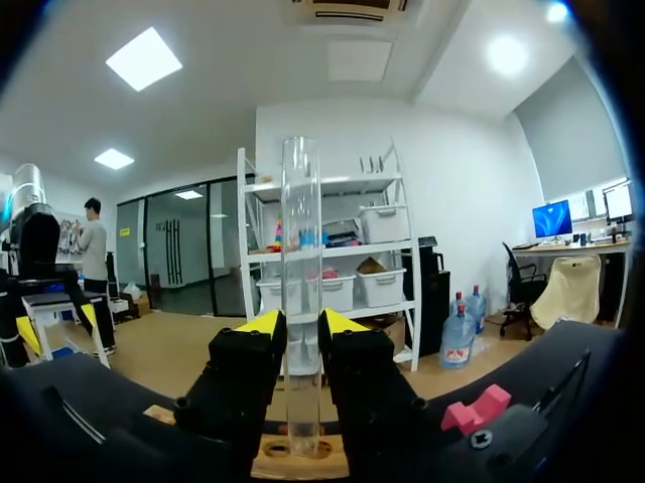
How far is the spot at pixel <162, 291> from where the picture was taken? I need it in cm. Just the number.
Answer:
328.1
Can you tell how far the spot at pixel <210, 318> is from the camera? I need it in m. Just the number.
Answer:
2.987
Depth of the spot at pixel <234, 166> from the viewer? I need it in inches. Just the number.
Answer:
129.2
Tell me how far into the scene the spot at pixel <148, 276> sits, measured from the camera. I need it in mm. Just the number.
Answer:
3332
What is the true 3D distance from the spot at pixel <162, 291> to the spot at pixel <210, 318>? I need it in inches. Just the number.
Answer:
50.0
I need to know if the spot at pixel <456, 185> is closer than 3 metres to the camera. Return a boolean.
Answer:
True
